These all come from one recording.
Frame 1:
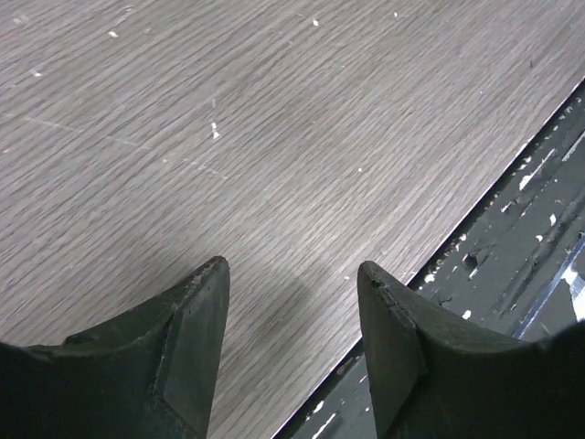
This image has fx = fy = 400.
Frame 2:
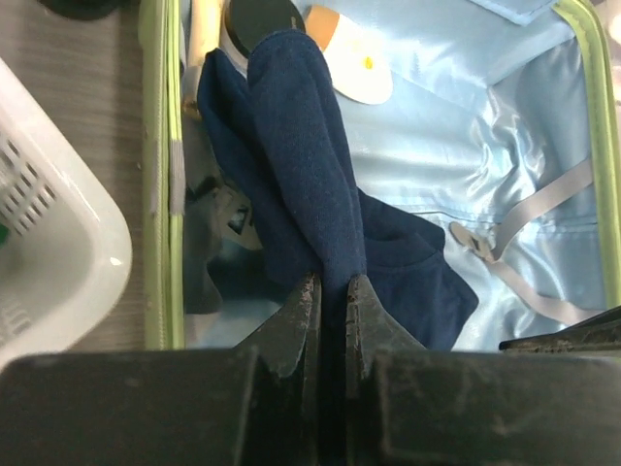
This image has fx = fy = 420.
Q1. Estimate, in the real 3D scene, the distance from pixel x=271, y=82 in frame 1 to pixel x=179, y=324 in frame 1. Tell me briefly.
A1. My estimate is 13.5 cm.

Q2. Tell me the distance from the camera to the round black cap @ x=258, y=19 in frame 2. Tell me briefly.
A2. I'd say 30.5 cm.

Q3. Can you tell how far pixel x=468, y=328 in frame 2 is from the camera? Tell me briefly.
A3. Estimated at 39.4 cm.

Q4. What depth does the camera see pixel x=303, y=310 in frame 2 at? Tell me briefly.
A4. Somewhere near 10.7 cm.

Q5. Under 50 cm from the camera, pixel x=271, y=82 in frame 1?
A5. Yes.

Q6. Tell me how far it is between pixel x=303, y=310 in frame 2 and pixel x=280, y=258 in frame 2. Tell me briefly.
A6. About 4.7 cm apart.

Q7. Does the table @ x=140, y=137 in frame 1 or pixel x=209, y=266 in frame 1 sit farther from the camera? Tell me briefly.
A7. Probably the table @ x=140, y=137 in frame 1.

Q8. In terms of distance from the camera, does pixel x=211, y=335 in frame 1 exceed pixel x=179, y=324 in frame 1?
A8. Yes.

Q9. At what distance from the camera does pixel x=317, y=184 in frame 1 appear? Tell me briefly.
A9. About 18.7 cm from the camera.

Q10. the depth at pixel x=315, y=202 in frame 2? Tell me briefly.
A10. Pixel x=315, y=202 in frame 2 sits about 14.2 cm away.

